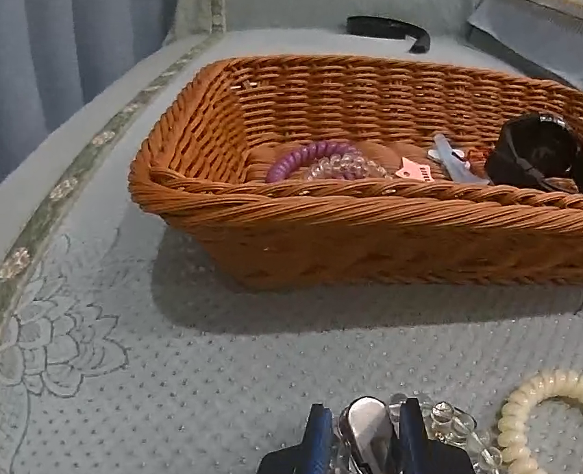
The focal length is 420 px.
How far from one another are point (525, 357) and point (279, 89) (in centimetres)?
22.1

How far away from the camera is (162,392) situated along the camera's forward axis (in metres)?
0.14

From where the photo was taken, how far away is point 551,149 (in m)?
0.21

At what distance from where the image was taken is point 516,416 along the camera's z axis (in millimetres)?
119

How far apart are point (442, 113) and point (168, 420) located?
0.25 m

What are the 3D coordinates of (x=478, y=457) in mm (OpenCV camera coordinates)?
(59, 70, 112)

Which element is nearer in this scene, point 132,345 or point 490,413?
point 490,413

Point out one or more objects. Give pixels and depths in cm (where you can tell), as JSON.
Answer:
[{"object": "clear bead bracelet", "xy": [457, 427]}, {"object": "cream coil hair tie", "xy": [563, 441]}, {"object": "black watch", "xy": [539, 156], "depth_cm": 21.1}, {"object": "purple coil tie", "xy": [299, 160]}, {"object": "silver hair clip", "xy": [371, 441], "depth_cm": 10.9}, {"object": "black strap", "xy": [388, 26], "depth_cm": 86.5}]

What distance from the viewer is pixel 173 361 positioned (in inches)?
6.08

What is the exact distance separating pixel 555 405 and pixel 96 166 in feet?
1.10

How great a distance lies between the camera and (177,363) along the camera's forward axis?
0.15m

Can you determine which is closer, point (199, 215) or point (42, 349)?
point (199, 215)

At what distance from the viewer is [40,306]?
18.7 cm

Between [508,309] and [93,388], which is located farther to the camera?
[508,309]

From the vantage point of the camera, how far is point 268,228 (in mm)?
122

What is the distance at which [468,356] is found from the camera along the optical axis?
0.486 feet

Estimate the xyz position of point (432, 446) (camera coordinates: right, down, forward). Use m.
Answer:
(0.032, 0.048, 0.086)

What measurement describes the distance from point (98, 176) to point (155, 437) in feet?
0.73
